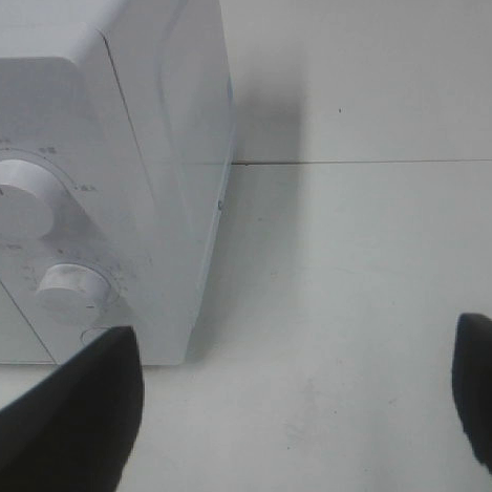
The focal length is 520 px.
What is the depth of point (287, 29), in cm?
78.0
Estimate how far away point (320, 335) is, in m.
0.404
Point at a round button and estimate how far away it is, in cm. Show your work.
Location: (73, 292)
Endpoints: (40, 282), (104, 307)
Apparent span = √((104 - 40)² + (307 - 282)²) = 69 px
Physical span ≈ 3.7 cm
Distance from the camera = focal length · physical span / apparent span = 520 · 3.7 / 69 = 27.9 cm
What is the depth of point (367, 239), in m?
0.477
